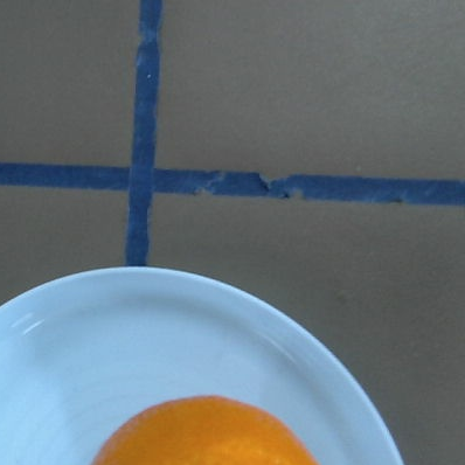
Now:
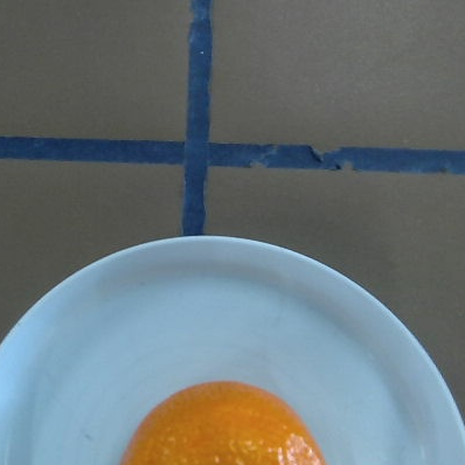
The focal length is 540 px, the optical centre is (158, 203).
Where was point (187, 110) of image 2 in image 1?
[133, 135]
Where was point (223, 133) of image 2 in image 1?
[169, 159]
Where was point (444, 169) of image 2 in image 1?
[398, 199]
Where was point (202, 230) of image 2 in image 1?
[145, 259]
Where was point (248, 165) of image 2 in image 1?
[193, 192]
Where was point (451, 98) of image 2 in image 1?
[407, 124]
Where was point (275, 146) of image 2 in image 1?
[221, 173]
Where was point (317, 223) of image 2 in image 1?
[263, 254]
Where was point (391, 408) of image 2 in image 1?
[335, 453]
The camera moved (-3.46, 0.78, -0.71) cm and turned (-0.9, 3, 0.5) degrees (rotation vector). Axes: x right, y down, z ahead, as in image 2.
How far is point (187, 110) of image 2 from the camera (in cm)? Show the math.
Same point in image 1: (133, 135)
Lens distortion: small
With the camera's turn undone = (133, 135) rotated by (0.9, -3, -0.5) degrees = (104, 126)
Disparity in x = 104 − 187 = -83 px
Pixels from centre = 104 − 158 = -54 px
Depth = (focal length × move right − pixels from centre × move ahead) / disparity = (540 × (-3.46) − (-54) × (-0.71)) / (-83) = (-1868.4 − 38.34) / (-83) = -1906.74 / (-83) = 23.0 cm
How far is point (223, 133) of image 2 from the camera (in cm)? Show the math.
Same point in image 1: (169, 159)
Lens distortion: small
With the camera's turn undone = (169, 159) rotated by (0.9, -3, -0.5) degrees = (140, 150)
Disparity in x = 140 − 223 = -83 px
Pixels from centre = 140 − 158 = -18 px
Depth = (focal length × move right − pixels from centre × move ahead) / disparity = (540 × (-3.46) − (-18) × (-0.71)) / (-83) = (-1868.4 − 12.78) / (-83) = -1881.18 / (-83) = 22.7 cm
